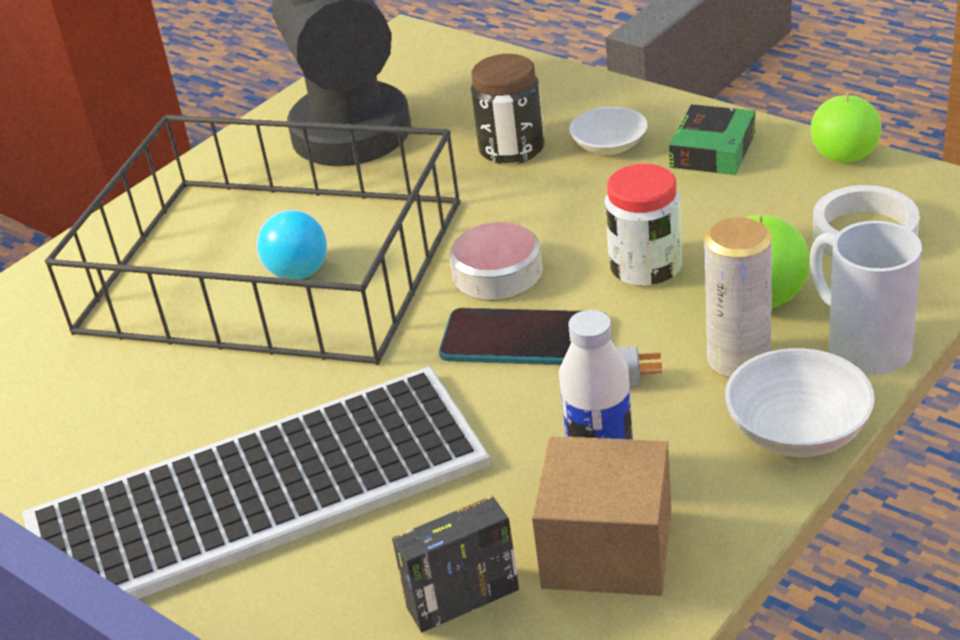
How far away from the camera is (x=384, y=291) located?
141.1cm

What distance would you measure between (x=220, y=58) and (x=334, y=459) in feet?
8.38

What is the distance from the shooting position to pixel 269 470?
1.21 meters

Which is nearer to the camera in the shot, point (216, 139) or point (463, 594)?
point (463, 594)

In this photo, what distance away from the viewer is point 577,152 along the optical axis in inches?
61.64

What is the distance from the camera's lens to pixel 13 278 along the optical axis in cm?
149.7

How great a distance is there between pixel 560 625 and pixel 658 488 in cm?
12.1

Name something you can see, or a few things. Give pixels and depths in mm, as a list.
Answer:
- box [603,515]: 1047 mm

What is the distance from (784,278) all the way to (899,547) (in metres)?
1.01

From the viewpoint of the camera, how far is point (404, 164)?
1.50m

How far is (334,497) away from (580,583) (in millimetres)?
213

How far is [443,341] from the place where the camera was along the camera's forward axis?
1.33 meters

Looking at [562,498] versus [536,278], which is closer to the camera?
[562,498]

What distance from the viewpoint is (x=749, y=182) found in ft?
4.88

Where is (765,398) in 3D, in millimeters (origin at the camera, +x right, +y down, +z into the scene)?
(233, 64, 1220)

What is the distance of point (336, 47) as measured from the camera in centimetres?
151.8

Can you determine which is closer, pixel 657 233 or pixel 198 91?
pixel 657 233

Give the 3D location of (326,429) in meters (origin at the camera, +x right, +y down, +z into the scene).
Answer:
(-0.127, 0.091, 1.239)
